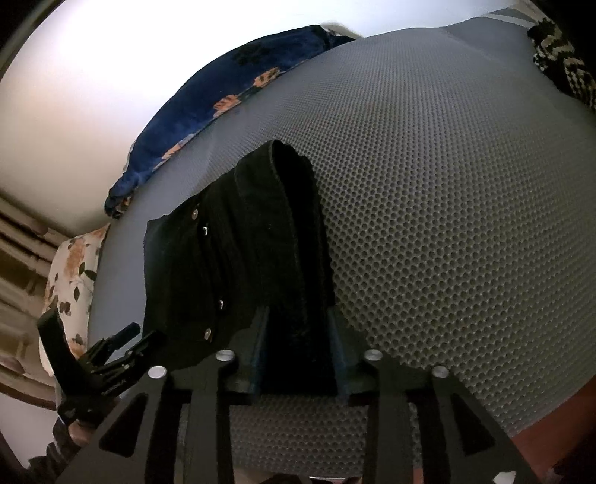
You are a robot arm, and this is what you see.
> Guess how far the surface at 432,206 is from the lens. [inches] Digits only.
5.6
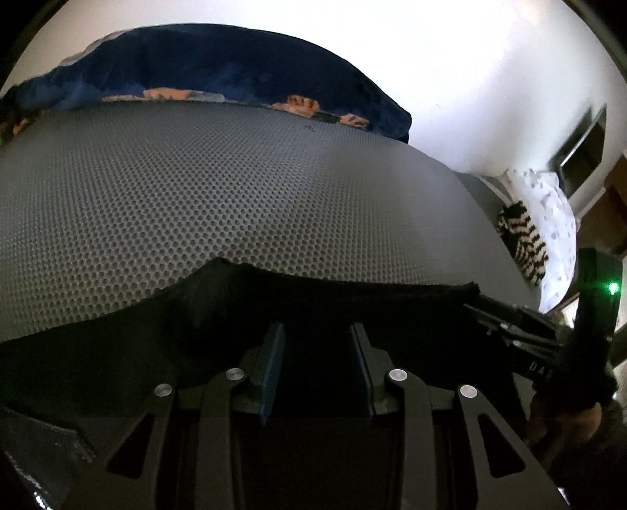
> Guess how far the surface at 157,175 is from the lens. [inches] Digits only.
6.2
